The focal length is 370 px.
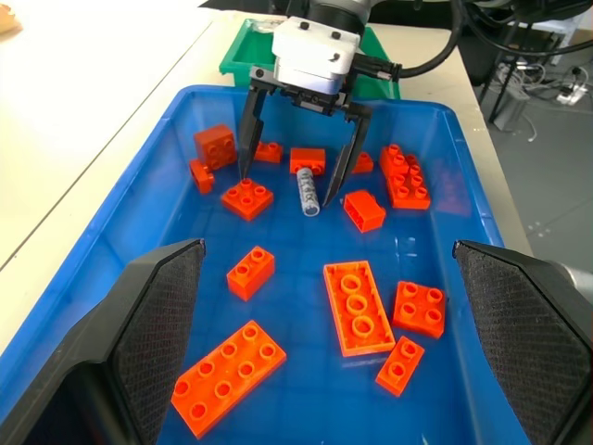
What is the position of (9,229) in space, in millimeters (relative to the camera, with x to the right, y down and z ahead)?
(-231, 4, 288)

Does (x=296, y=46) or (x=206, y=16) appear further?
(x=206, y=16)

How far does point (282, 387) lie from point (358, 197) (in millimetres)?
150

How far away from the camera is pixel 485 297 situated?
0.283ft

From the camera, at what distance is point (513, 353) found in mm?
74

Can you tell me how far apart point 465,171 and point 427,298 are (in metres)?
0.085

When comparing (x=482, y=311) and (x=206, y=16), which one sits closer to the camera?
(x=482, y=311)

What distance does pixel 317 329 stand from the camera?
22.6 cm

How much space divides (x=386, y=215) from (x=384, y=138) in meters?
0.078

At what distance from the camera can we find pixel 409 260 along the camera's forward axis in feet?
0.854

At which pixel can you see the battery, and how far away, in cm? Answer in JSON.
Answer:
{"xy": [307, 191], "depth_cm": 29.5}

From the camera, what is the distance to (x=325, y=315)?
233 millimetres

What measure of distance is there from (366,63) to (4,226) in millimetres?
307

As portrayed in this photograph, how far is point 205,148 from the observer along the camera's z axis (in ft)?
1.010

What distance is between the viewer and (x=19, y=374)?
0.149 meters

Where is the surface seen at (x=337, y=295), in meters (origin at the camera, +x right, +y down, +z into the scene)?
(0.026, 0.045, 0.233)

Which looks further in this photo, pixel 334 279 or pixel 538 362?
pixel 334 279

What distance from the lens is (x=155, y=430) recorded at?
0.220 ft
